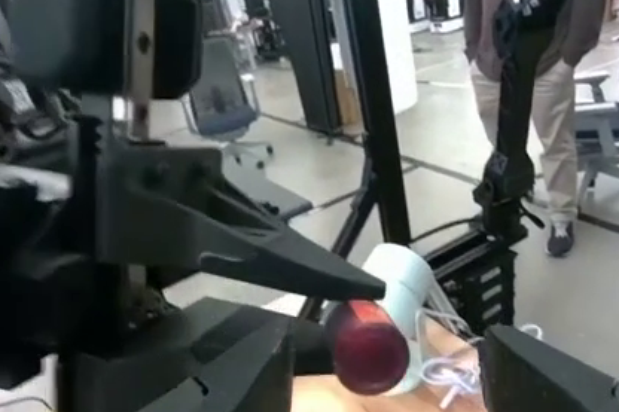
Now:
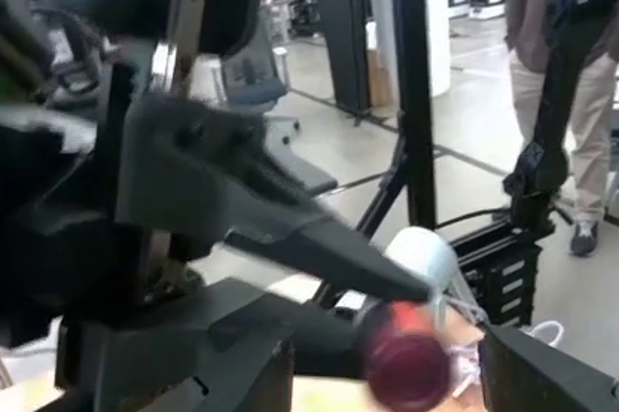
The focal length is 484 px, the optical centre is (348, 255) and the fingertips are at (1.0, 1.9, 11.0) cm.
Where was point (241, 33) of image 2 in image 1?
[189, 78]
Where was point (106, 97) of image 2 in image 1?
[75, 150]
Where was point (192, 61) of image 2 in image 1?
[148, 108]
